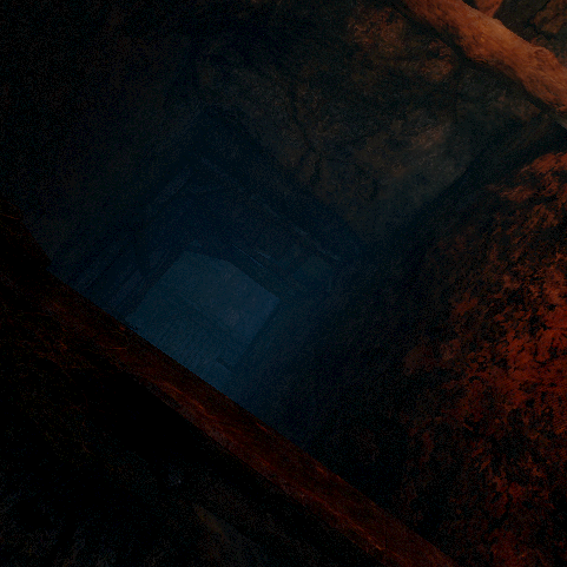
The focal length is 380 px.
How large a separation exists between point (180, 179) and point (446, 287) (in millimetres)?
6254

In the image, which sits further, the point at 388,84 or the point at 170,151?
the point at 170,151

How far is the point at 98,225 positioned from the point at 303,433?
16.7ft

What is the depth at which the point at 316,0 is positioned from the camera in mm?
4318

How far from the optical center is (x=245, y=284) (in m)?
17.1

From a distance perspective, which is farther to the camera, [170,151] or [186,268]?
[186,268]

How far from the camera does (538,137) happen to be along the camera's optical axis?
172 inches

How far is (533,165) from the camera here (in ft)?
13.1

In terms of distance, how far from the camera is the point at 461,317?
337cm

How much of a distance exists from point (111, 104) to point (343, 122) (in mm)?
3487

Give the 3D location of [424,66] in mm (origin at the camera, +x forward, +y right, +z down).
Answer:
(4564, 1735, -2696)

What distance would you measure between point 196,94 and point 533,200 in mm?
5276

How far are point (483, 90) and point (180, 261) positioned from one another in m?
12.8

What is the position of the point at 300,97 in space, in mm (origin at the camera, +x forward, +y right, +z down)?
(5881, 247, -3015)

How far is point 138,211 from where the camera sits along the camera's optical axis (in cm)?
795

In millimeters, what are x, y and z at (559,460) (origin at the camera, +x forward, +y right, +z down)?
(1955, 1313, 837)

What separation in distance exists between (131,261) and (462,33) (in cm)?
875

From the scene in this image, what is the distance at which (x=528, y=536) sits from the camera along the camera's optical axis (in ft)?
6.01

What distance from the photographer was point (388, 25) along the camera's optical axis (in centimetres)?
425

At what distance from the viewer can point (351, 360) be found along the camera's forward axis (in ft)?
16.8

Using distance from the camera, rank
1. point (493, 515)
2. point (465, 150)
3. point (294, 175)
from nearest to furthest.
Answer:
point (493, 515) < point (465, 150) < point (294, 175)

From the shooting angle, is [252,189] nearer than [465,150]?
No

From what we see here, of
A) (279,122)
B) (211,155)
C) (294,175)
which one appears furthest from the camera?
(211,155)
